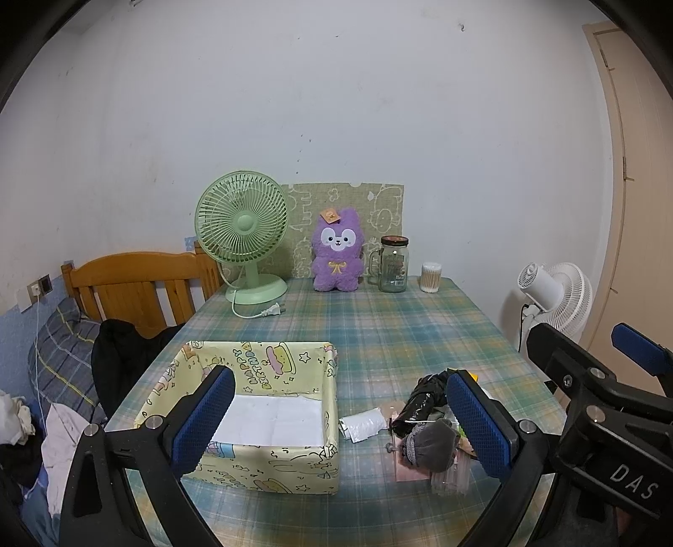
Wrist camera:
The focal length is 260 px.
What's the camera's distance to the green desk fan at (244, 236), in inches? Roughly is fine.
~20 inches.
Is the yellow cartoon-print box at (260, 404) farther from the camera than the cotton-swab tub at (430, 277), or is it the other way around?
The cotton-swab tub.
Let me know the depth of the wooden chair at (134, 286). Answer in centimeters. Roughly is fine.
~75 centimeters.
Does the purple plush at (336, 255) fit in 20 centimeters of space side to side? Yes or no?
Yes.
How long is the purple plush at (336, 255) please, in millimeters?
~221 millimeters.
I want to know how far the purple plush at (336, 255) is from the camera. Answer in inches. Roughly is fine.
~26 inches.
